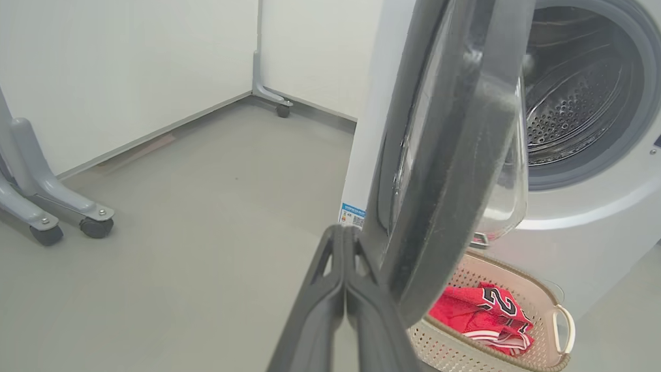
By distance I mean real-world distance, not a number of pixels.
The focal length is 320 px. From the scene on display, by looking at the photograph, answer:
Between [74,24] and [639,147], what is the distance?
1.13 meters

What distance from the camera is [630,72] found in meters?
0.48

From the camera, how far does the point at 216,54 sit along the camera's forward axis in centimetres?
109.8

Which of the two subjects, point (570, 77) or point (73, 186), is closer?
point (570, 77)

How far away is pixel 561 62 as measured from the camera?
1.720 ft

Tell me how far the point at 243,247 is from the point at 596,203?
715 mm

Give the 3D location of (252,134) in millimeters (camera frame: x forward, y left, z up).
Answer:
(1129, 266, 180)

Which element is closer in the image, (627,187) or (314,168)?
(627,187)

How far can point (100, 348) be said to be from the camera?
0.48 metres

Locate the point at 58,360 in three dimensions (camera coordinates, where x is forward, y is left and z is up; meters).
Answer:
(0.446, 0.397, -0.254)

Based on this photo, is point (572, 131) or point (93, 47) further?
point (93, 47)

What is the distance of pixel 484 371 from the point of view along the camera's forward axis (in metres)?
0.53

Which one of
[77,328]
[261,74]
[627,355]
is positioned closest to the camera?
[77,328]

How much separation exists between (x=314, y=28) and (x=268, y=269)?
876 millimetres

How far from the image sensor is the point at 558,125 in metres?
0.56

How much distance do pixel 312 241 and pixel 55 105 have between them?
25.83 inches

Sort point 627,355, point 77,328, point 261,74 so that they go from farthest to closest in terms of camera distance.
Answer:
1. point 261,74
2. point 627,355
3. point 77,328

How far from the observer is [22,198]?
63.3cm

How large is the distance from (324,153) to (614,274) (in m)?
0.85

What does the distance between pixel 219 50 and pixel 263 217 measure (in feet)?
2.12

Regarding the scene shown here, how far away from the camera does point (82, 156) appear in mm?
806

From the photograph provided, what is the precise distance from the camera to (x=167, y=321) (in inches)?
21.33

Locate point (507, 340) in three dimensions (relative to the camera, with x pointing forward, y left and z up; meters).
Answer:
(0.597, -0.350, -0.304)
